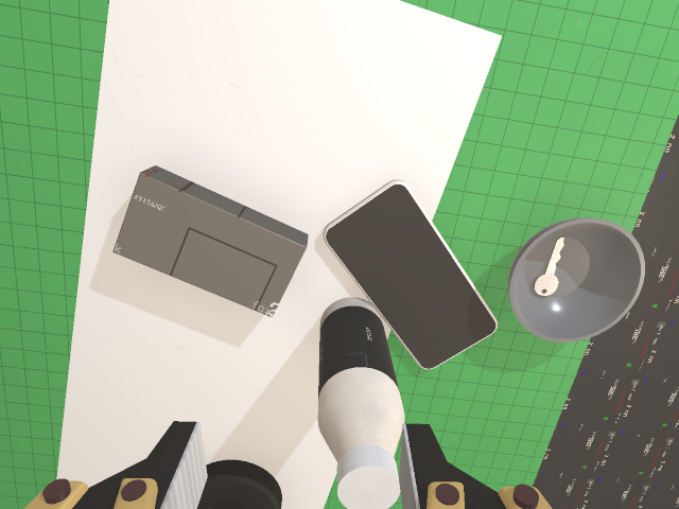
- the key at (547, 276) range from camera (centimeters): 35
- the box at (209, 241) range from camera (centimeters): 30
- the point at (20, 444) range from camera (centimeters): 40
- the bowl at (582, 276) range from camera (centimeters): 35
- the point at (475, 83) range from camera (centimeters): 30
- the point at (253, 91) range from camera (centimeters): 30
